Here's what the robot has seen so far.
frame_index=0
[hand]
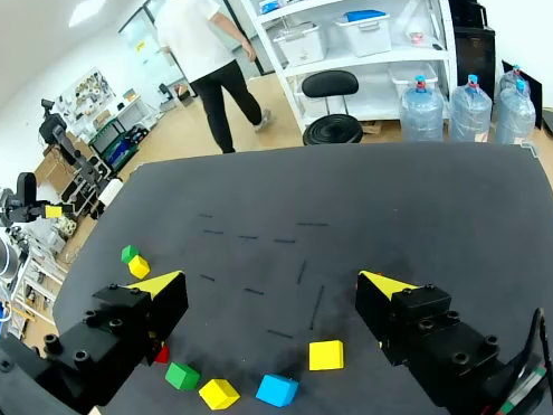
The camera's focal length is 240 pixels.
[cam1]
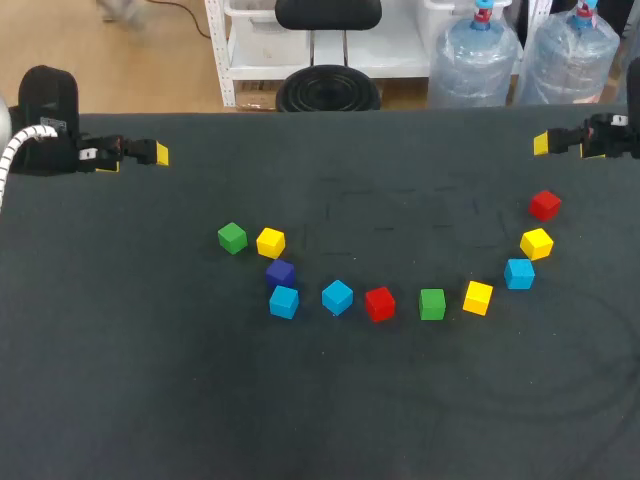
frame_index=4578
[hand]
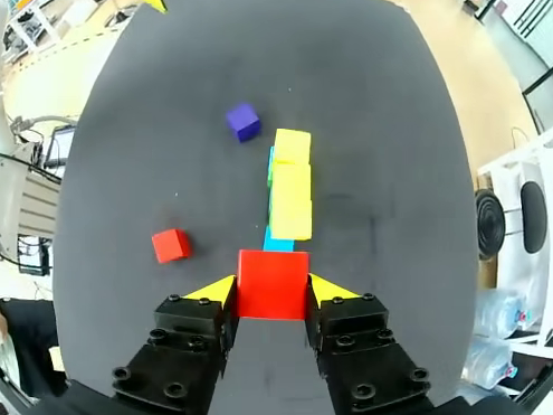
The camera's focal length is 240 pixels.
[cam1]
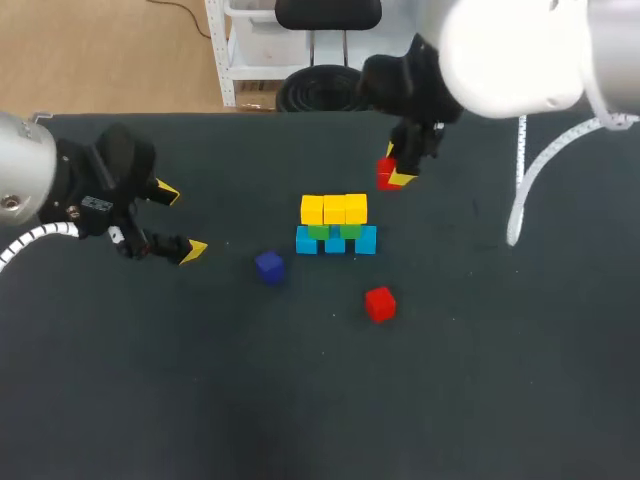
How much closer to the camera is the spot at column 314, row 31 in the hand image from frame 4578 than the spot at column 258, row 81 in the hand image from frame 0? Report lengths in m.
3.06 m
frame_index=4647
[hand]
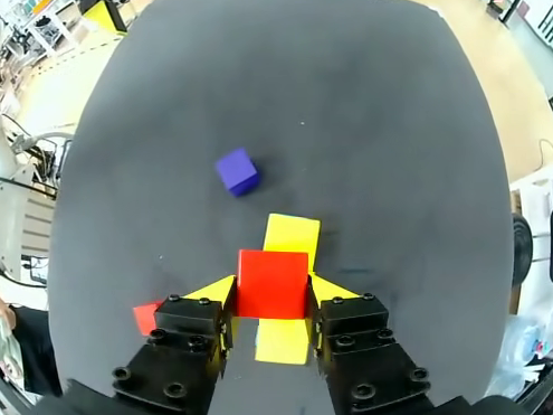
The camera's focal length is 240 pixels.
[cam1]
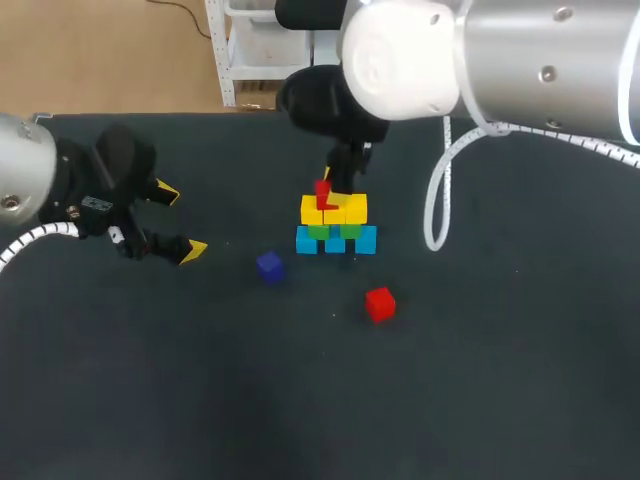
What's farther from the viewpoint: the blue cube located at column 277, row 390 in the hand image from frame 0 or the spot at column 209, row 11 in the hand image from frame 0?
the spot at column 209, row 11 in the hand image from frame 0
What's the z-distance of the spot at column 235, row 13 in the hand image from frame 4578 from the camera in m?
0.33 m
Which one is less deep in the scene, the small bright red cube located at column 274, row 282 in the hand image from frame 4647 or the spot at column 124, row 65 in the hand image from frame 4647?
the small bright red cube located at column 274, row 282 in the hand image from frame 4647
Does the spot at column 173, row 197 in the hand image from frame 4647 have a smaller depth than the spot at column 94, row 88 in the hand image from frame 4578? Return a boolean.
true
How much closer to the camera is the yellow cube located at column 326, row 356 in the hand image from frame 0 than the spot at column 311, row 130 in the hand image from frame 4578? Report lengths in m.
0.10 m
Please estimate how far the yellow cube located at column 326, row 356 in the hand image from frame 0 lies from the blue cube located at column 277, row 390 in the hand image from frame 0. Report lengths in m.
0.06 m
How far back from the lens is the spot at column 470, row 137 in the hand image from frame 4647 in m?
0.23 m
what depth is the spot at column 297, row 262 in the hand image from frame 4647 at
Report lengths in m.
0.11 m
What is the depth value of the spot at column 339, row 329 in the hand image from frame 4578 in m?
0.07 m
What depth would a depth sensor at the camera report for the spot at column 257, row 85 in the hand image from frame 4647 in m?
0.26 m
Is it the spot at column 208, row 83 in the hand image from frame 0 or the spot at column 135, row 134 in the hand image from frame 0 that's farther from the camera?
the spot at column 135, row 134 in the hand image from frame 0
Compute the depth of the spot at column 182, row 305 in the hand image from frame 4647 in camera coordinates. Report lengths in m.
0.08 m
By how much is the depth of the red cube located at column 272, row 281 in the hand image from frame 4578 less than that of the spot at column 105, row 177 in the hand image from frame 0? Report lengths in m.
3.11 m
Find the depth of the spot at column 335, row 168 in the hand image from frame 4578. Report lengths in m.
0.29 m
